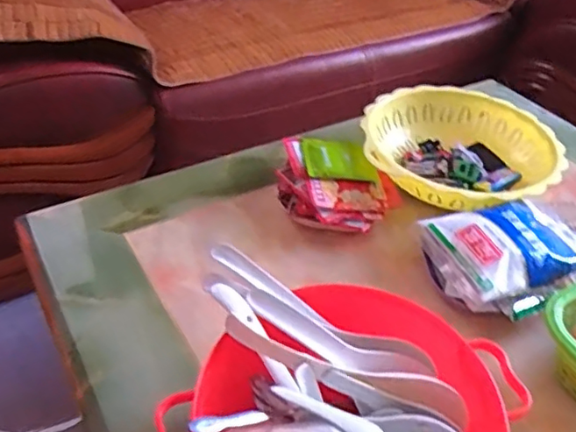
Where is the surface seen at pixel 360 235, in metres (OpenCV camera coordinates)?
(0.085, 0.021, 0.688)

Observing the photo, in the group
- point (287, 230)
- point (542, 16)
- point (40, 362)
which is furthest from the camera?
point (542, 16)

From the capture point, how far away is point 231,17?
133.1 centimetres

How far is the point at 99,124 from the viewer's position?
1.063 meters

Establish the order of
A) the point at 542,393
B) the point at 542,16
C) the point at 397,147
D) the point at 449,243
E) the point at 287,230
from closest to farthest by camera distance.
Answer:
the point at 542,393 < the point at 449,243 < the point at 287,230 < the point at 397,147 < the point at 542,16

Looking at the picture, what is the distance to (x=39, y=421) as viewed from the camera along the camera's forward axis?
116.1 centimetres

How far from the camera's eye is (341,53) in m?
1.268

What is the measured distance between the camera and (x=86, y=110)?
104.1 centimetres

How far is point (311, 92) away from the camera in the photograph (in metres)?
1.239

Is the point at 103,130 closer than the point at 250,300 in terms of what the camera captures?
No

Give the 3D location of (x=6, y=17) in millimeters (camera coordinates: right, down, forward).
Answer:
(-460, -327, 945)

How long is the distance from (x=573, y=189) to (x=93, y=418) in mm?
645

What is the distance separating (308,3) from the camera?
1478 millimetres

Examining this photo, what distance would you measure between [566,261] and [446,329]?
19.7 cm

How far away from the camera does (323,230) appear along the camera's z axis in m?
0.680

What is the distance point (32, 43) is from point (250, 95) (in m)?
0.414

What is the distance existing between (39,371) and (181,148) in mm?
511

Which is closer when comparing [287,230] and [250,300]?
[250,300]

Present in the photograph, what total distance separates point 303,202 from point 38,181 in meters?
0.595

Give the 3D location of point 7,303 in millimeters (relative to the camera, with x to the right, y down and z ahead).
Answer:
(-553, 169, 1187)

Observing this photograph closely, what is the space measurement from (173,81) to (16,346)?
598mm

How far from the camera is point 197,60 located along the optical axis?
1.146 meters

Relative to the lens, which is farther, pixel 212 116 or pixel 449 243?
pixel 212 116
